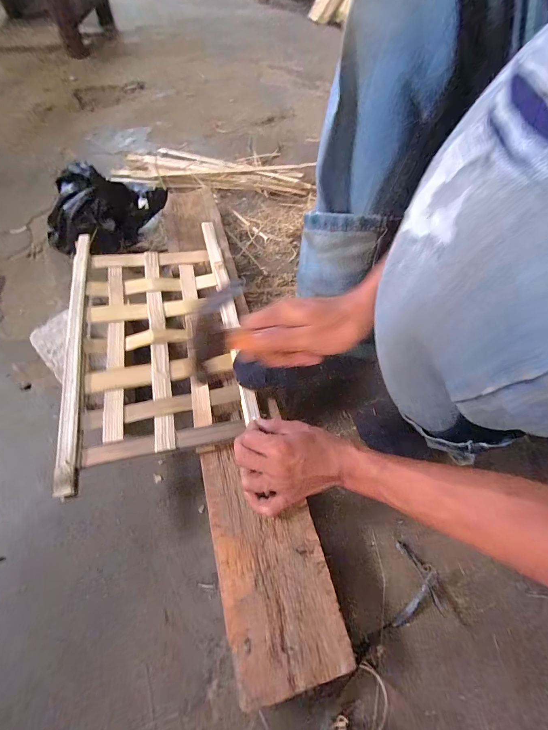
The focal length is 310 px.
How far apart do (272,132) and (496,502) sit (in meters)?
1.152

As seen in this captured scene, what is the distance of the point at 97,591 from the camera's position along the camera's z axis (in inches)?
13.43

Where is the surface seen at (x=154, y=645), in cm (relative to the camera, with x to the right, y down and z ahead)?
(-12.5, 29.3, 32.1)

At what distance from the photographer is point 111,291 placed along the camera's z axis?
479mm

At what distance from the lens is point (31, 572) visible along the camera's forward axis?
346mm

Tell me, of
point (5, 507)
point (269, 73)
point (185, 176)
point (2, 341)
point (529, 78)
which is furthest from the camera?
point (269, 73)

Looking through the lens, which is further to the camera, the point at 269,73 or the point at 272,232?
the point at 269,73

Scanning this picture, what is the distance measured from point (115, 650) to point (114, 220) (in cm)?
61.8

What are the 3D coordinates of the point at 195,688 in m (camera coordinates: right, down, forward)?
(-0.077, 0.319, 0.301)

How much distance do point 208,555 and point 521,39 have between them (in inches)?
22.44

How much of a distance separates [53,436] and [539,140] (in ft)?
1.756

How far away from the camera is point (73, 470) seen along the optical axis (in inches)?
12.99

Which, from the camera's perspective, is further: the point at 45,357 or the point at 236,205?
the point at 236,205

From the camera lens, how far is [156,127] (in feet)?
3.130

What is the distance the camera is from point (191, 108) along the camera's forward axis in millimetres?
1072

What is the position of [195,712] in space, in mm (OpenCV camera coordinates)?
(-75, 331, 291)

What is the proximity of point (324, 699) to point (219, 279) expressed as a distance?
1.733 ft

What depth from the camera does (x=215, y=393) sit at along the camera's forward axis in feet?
1.341

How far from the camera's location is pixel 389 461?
1.020 feet

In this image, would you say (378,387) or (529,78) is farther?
(378,387)

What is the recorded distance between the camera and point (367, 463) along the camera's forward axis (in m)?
0.315

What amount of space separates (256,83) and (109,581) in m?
1.606

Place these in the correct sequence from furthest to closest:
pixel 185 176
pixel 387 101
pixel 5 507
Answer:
pixel 185 176 → pixel 5 507 → pixel 387 101
